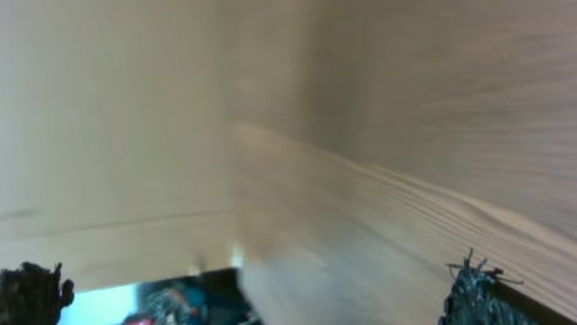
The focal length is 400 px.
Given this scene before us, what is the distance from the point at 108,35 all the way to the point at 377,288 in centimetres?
73.0

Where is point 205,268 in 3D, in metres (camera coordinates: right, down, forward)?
(-0.211, 0.266, 1.022)

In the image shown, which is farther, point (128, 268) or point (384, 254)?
point (128, 268)

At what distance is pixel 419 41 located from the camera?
37.0 cm

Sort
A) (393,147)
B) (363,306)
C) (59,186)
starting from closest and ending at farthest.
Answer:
(393,147) → (363,306) → (59,186)

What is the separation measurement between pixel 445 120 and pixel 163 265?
81.7cm

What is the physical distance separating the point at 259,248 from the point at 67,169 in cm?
45.0

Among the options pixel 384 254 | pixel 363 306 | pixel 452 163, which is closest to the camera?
pixel 452 163

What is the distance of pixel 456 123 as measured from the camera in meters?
0.341

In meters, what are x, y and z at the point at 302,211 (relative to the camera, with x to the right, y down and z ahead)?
(0.021, 0.075, 0.640)

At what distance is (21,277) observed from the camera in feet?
0.253

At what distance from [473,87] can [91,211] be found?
831 mm

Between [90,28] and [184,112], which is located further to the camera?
[184,112]

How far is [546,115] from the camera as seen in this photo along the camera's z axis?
0.271 metres

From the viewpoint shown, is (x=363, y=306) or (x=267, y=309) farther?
(x=267, y=309)

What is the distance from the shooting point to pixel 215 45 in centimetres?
91.6

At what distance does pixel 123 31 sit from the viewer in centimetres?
83.5

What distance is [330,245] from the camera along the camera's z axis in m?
0.567

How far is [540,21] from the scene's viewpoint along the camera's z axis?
267 mm

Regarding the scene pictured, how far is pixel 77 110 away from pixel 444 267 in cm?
77.7

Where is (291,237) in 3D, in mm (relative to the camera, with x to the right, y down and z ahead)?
(3, 125, 694)

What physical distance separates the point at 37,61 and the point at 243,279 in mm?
677

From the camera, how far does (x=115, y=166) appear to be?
34.85 inches
